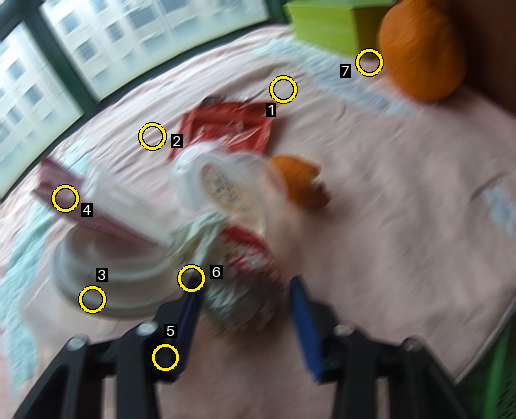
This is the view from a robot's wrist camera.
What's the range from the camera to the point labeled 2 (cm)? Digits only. 29.5
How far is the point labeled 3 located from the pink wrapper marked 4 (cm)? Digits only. 5.8
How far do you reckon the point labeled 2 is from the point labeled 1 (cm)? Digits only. 18.1
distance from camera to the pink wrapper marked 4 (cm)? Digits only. 10.4
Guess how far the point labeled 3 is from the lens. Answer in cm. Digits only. 9.5
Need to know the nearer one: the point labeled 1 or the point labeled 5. point labeled 5
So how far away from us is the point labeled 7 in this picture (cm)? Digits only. 26.1
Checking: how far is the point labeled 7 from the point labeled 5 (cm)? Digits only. 36.6
